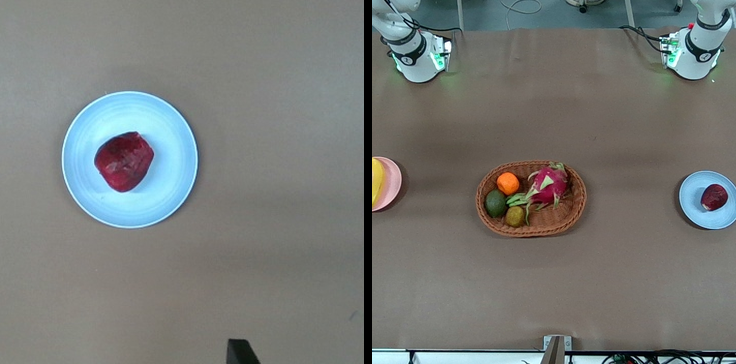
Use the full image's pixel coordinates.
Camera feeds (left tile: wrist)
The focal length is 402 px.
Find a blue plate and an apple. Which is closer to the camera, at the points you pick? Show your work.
Blue plate: pixel (169, 177), depth ≈ 60.0 cm
Apple: pixel (123, 160), depth ≈ 53.8 cm
Compare the depths: 53.8 < 60.0
Closer: apple
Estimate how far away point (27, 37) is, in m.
0.586
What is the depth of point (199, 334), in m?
0.655
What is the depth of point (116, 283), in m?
0.648
